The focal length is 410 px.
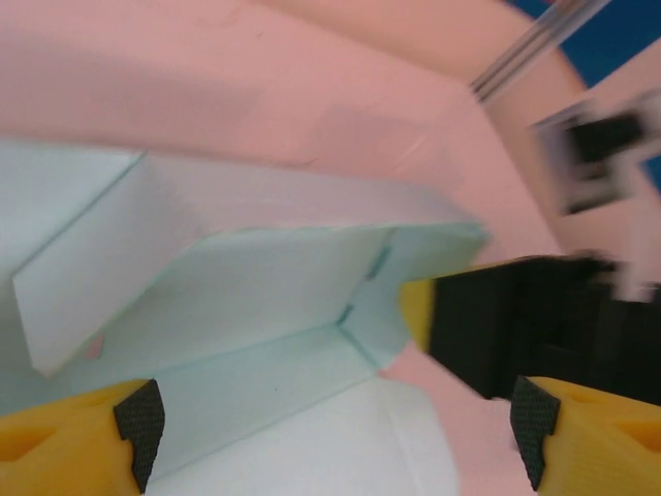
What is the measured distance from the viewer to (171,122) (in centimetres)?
30.9

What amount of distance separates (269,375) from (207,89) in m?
0.26

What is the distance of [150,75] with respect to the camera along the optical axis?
319mm

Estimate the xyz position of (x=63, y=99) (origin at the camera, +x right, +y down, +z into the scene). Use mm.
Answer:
(-178, -98, 268)

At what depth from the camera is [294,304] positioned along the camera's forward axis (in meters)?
0.20

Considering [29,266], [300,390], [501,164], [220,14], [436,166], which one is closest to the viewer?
[29,266]

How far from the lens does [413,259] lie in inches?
8.22

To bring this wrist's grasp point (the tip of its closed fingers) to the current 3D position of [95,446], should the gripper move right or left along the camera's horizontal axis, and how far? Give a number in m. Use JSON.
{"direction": "left", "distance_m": 0.043}

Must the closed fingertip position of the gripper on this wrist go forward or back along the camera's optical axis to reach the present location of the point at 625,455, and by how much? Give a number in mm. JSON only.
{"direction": "back", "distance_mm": 34}

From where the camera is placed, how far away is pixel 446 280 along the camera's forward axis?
180 mm

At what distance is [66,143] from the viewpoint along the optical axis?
25.5 cm

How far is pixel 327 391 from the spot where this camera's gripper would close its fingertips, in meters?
0.13

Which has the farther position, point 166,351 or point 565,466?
point 166,351

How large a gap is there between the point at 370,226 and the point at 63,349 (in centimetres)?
8.7

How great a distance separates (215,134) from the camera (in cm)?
32.8

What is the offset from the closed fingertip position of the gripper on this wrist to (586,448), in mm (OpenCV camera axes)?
(42, -1, -25)

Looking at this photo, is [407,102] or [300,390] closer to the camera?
[300,390]

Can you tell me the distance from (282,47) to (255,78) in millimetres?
77

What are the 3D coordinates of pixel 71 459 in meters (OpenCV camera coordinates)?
(-0.042, 0.034, 0.064)

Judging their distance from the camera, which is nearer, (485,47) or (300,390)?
(300,390)

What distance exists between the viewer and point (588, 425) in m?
0.07

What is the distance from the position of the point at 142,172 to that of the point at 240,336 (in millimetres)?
114

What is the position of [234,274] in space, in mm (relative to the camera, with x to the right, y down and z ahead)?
(-38, 11, 163)

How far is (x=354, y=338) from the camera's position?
245mm

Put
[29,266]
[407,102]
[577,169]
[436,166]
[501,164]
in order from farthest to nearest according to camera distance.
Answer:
[501,164] > [407,102] > [436,166] > [577,169] > [29,266]
